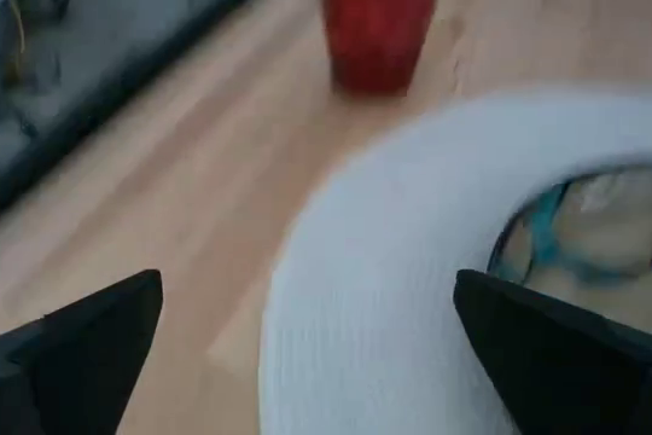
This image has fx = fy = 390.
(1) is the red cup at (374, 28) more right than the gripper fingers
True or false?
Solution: true
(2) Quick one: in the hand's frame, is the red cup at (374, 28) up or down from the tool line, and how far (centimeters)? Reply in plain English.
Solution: The up/down offset of the red cup at (374, 28) from the tool axis, in the gripper frame, is 8.7 cm up.
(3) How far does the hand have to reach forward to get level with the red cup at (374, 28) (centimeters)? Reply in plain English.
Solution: Along where the gripper points, the separation between its tips and the red cup at (374, 28) is 18.6 cm.
